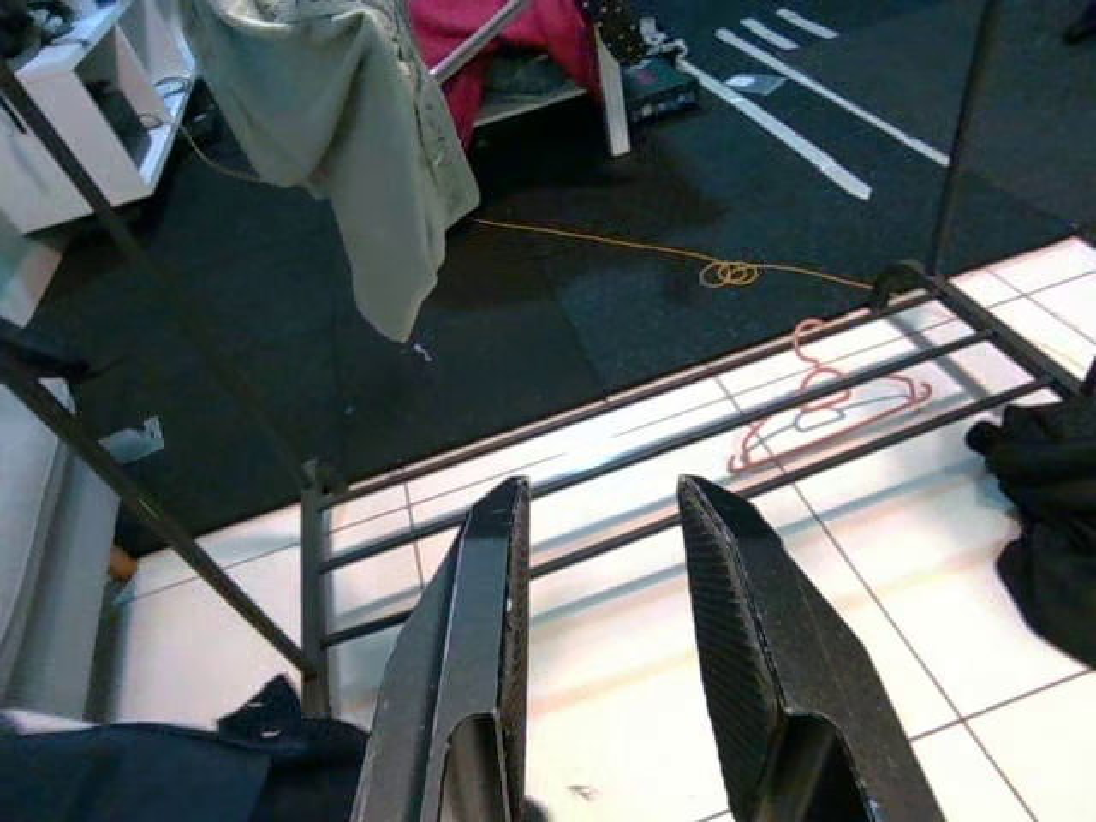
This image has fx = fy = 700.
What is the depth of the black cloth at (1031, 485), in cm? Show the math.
Actual size ≈ 26.9 cm
Edge pixels: (1031, 408), (1031, 627)
Apparent size = 627 - 408 = 219 px
Distance = focal length · actual size / apparent size = 700 · 26.9 / 219 = 86.0 cm
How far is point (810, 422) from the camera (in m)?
1.07
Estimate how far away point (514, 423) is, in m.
1.18
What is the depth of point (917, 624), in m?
0.84
